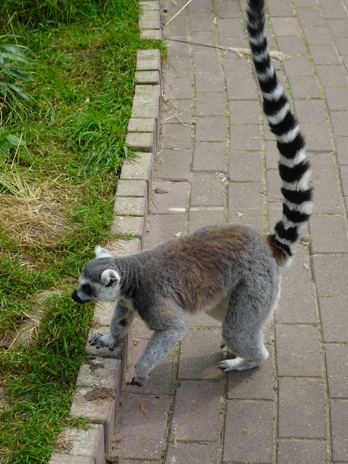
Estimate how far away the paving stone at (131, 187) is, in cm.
452.3
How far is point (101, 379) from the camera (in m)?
3.25
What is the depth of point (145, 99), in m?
5.48
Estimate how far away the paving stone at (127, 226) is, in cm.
420.3
